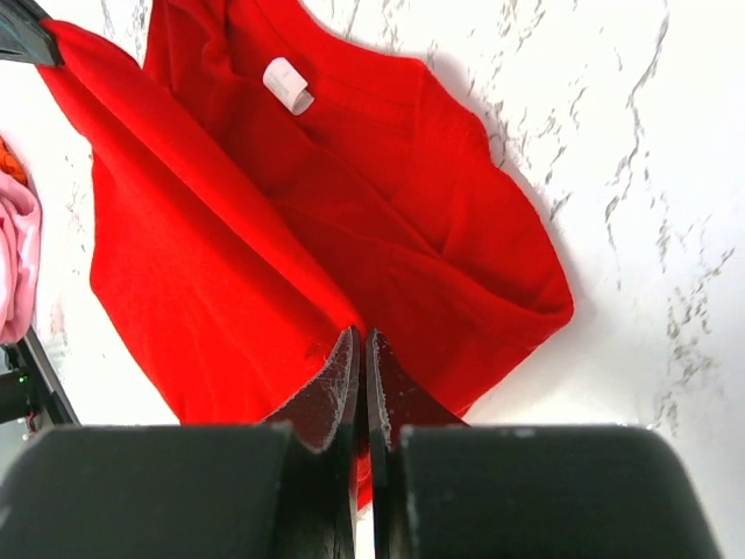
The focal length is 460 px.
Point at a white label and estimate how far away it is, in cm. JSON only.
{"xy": [283, 80], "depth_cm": 19.9}
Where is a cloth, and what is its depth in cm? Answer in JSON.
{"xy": [19, 206], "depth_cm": 49.5}
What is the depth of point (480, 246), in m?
0.16
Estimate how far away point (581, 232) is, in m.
0.14
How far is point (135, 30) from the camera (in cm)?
30.8
